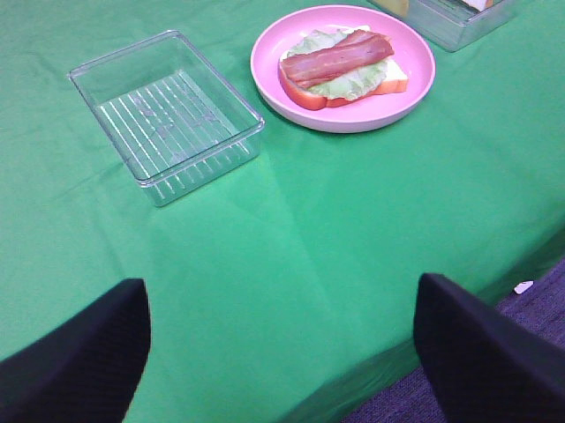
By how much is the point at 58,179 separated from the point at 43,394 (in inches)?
16.72

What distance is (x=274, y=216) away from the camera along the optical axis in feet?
1.366

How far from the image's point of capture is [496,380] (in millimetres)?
82

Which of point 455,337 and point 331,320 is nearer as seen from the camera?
point 455,337

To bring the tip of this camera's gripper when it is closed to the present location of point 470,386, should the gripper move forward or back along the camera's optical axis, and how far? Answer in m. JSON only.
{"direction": "back", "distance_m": 0.029}

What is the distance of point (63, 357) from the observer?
0.258ft

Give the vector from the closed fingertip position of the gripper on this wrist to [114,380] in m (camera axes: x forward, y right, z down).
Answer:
(-0.024, -0.037, 0.010)

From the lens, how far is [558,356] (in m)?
0.078

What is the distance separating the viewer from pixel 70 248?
40.0 cm

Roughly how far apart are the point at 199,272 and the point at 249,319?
0.202 feet

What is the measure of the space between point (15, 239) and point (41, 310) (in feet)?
0.272

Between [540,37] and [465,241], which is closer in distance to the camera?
[465,241]

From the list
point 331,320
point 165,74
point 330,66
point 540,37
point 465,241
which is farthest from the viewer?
point 540,37

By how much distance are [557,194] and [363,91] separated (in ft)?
0.720

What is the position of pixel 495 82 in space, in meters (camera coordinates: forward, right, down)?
(0.522, 0.255, -0.131)

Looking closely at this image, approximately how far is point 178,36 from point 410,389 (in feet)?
2.954

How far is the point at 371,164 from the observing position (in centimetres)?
45.2

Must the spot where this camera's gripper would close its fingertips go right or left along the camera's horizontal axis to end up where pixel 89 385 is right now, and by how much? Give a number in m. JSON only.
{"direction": "left", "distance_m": 0.037}

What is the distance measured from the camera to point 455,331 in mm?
98

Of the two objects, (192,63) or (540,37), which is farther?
(540,37)

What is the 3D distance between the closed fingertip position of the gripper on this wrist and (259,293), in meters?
0.257

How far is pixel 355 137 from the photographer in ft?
1.555

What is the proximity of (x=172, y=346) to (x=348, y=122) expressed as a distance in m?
0.271

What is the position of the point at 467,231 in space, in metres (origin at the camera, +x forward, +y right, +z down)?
(0.405, 0.173, 0.036)

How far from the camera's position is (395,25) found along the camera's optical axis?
0.544 meters

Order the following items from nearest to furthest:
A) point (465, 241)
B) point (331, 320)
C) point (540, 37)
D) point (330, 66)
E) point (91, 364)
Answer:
point (91, 364) → point (331, 320) → point (465, 241) → point (330, 66) → point (540, 37)

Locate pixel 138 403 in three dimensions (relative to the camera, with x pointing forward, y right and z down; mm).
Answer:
(323, -105, 155)
